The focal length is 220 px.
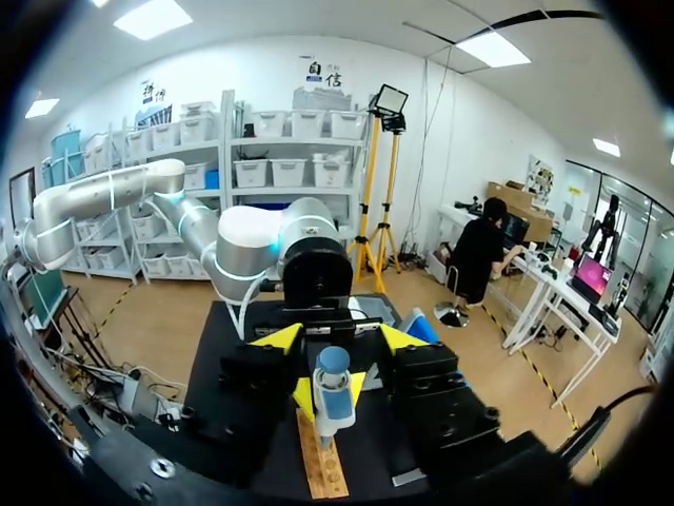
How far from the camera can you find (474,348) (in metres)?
1.473

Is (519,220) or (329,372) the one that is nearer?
(329,372)

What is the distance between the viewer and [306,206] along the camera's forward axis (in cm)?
37.7

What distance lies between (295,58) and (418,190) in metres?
2.080

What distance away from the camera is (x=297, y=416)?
402mm

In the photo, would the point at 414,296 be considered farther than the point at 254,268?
Yes

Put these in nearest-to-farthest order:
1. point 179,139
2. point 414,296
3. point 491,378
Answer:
point 491,378, point 179,139, point 414,296

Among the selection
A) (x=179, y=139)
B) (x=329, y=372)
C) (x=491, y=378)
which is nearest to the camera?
(x=329, y=372)

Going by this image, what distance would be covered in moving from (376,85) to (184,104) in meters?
1.912

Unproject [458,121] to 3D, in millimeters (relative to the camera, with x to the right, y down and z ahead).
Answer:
(1496, -1598, 2228)

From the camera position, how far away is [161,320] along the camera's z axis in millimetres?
1405

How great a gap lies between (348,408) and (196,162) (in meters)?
2.488

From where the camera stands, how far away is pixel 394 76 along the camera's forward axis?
6.196ft

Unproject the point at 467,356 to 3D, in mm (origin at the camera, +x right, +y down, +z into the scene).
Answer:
(995, 871, 1402)

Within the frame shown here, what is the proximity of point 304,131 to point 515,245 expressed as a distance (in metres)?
2.078

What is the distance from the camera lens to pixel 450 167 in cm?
247.8

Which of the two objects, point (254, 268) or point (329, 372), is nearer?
point (329, 372)

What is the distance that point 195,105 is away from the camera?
1.296 metres

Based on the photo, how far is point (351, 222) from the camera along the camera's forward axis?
221.9 cm

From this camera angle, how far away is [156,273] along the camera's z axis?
5.706 feet

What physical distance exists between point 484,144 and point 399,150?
1431 mm

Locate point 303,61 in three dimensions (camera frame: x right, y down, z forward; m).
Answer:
(-0.387, -1.896, 1.670)

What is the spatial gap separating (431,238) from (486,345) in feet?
5.498
